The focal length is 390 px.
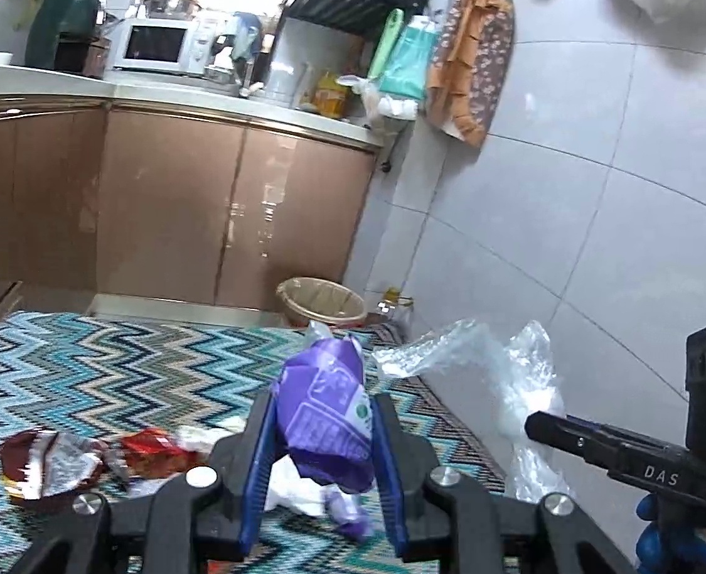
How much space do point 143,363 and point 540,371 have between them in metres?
0.404

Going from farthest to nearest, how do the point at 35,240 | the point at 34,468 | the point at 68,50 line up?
the point at 68,50, the point at 35,240, the point at 34,468

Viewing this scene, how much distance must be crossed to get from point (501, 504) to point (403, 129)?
1.196m

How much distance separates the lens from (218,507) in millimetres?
68

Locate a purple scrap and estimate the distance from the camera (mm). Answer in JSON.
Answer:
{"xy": [349, 512], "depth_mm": 280}

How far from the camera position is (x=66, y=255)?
796 mm

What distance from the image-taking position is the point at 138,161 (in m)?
1.015

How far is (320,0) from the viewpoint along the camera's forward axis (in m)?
1.161

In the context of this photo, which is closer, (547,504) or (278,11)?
(547,504)

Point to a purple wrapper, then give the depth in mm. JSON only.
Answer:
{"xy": [330, 421], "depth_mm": 114}

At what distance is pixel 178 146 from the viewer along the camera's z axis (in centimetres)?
104.2

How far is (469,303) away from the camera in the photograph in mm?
1006

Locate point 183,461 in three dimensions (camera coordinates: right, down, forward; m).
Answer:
(-0.136, 0.142, 0.267)

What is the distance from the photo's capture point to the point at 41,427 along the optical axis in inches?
10.06

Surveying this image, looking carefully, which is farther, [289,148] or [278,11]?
[278,11]

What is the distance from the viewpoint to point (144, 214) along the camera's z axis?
1093 millimetres

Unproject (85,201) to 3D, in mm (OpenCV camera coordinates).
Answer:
(-754, -253, 885)

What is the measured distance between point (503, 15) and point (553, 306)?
0.798m

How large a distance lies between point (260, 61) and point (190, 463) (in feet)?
5.585

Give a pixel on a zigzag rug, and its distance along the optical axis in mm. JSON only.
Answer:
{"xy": [91, 383], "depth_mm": 333}
